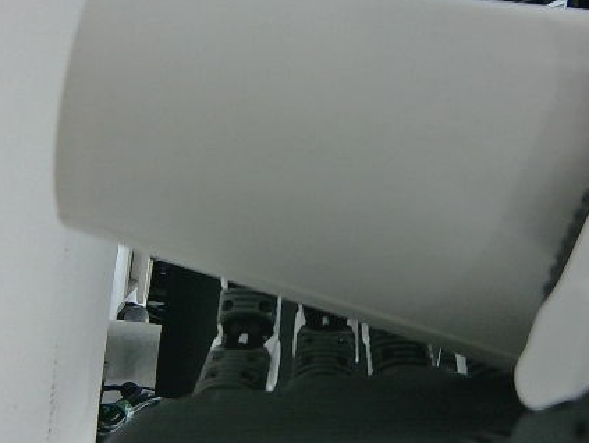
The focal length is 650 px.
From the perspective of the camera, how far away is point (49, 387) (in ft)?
1.36

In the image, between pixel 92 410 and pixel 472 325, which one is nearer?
pixel 472 325

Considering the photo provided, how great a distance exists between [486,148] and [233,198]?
4.2 cm

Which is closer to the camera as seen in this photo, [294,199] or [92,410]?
[294,199]

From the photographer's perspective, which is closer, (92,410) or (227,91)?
(227,91)

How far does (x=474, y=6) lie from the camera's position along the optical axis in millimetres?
101

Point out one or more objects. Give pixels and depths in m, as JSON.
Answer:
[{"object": "white cup", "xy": [339, 160], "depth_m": 0.102}]

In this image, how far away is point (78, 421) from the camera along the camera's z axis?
0.50 meters

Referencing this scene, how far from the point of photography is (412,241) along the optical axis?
102 mm

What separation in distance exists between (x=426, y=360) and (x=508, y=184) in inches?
1.74

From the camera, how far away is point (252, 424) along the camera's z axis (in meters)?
0.09

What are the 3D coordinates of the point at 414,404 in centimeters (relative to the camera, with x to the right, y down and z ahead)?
(1.7, 2.6, 9.1)

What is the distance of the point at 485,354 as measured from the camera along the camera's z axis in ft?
0.37

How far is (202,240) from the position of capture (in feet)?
0.39

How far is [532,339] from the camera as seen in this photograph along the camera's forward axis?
0.260ft

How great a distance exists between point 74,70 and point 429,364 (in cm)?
8.3

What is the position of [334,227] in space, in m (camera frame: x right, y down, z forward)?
(0.007, 0.001, 0.106)

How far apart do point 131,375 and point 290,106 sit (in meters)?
0.77
